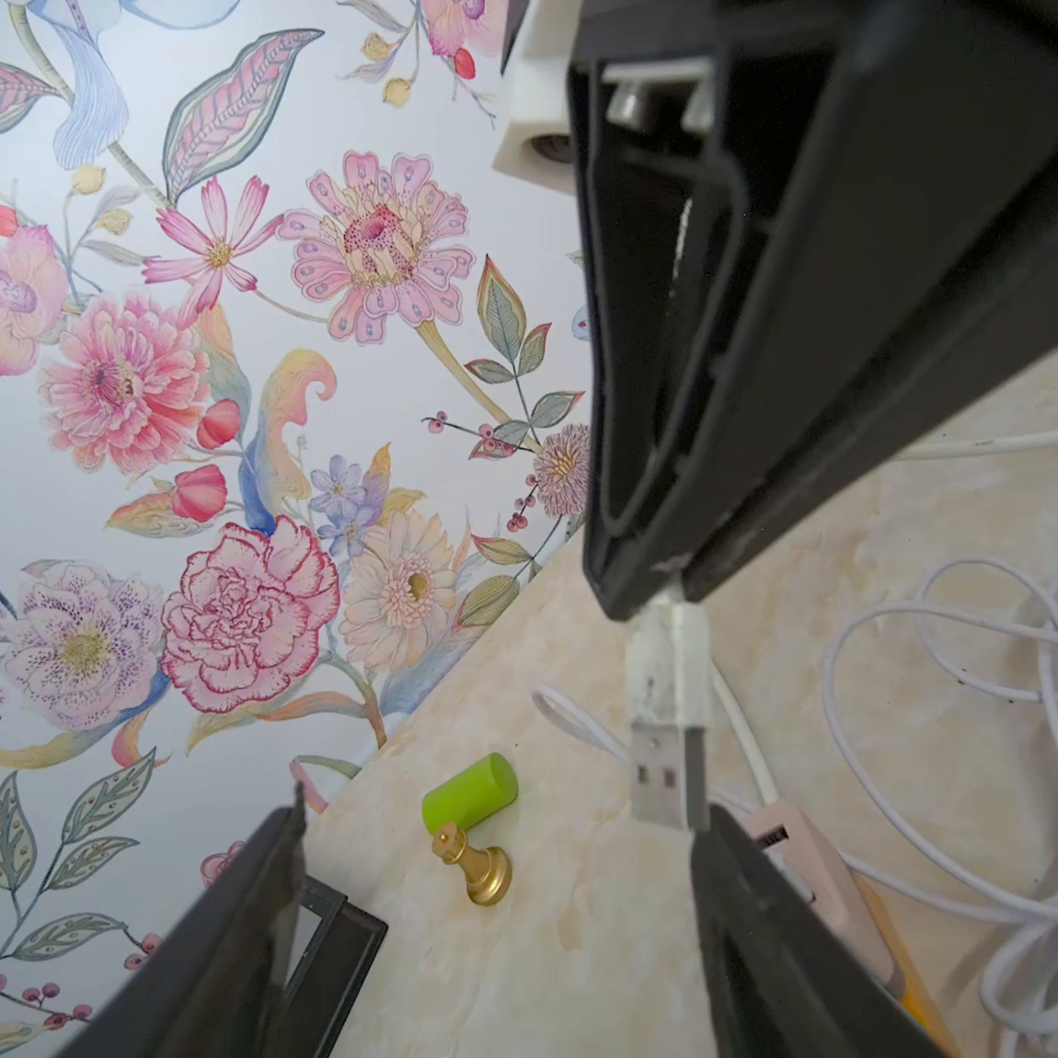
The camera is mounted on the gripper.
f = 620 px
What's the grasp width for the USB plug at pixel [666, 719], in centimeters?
1.2 centimeters
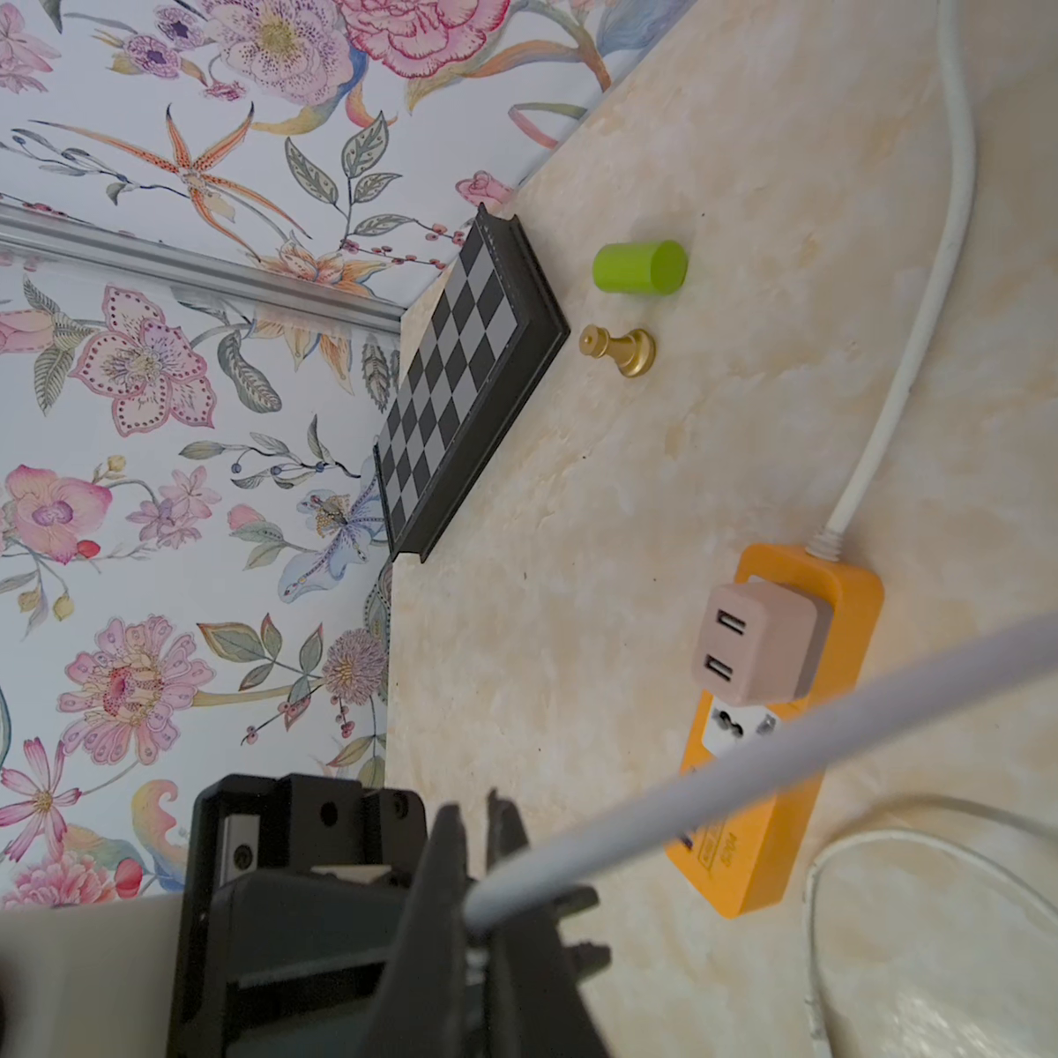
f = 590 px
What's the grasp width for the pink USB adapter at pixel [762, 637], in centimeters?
5.1 centimeters
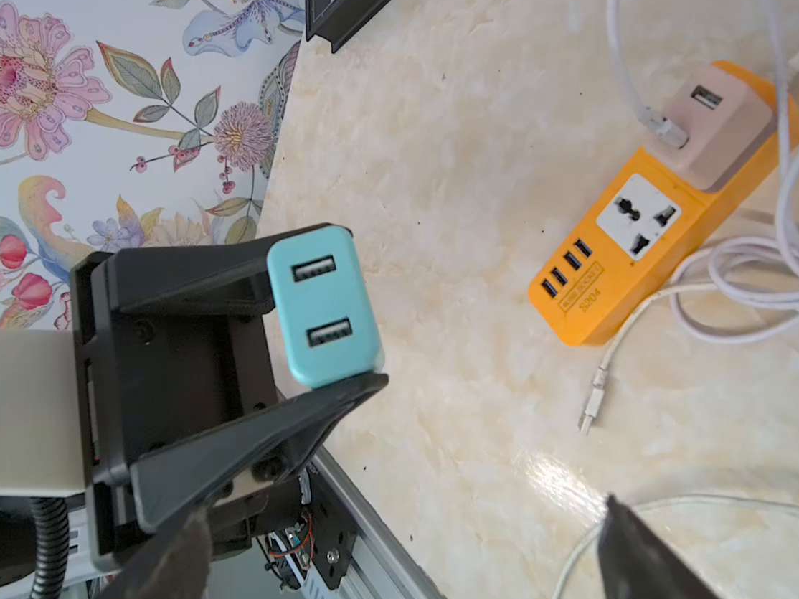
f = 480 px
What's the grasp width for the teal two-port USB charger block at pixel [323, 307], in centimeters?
2.4 centimeters
